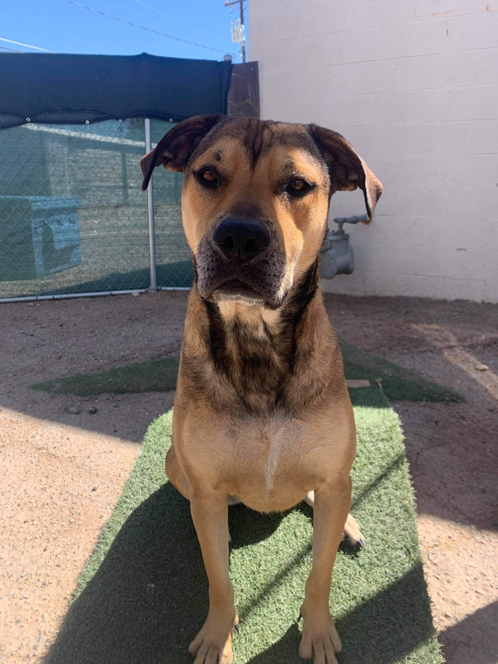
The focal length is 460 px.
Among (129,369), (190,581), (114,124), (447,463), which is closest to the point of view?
(190,581)

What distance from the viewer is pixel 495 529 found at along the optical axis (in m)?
2.53

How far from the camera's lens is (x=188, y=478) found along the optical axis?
185cm

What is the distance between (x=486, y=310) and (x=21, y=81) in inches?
256

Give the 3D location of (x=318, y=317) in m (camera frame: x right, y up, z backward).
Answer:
(0.30, 0.06, -1.97)

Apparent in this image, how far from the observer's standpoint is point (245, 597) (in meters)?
2.11

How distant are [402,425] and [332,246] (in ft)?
10.2

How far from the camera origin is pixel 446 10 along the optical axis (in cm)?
548

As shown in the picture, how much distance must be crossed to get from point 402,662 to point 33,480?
228 centimetres

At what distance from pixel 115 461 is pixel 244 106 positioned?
5.30 meters

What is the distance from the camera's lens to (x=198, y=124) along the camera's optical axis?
82.0 inches

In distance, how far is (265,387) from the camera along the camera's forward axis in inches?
72.8

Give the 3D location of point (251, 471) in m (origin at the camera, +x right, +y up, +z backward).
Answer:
(0.01, -0.54, -1.80)

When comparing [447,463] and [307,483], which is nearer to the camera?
[307,483]

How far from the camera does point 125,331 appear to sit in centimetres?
553

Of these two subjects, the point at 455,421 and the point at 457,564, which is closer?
the point at 457,564

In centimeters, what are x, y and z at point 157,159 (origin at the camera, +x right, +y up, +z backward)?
(-41, 77, -206)

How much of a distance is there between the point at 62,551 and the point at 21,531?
12.2 inches

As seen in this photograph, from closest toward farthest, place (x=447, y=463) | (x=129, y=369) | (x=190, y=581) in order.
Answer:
(x=190, y=581) < (x=447, y=463) < (x=129, y=369)

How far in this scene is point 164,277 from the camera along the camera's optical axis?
7.20m

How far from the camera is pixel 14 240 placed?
6312mm

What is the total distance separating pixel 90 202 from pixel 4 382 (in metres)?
3.27

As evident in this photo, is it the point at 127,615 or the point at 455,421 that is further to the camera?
the point at 455,421
